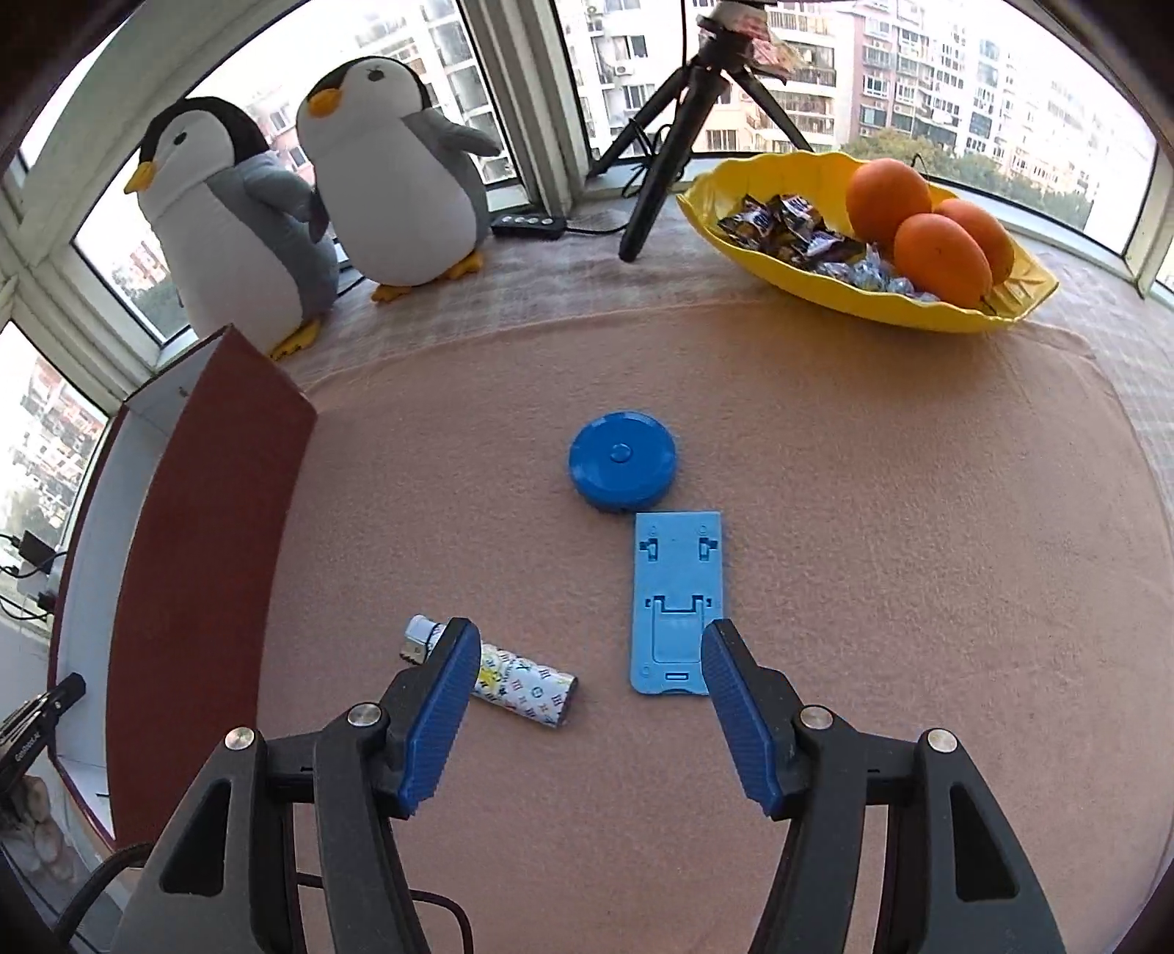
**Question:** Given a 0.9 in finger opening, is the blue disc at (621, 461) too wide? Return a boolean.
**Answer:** True

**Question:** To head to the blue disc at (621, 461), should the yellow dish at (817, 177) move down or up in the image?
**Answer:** Down

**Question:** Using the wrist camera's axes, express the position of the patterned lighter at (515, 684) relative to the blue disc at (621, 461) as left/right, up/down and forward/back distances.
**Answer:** 1.7 in left, 3.6 in down and 1.3 in back

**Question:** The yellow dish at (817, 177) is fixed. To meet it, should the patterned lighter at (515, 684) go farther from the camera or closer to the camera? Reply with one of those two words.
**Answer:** Farther

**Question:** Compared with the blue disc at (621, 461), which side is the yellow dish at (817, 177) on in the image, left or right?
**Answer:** Right

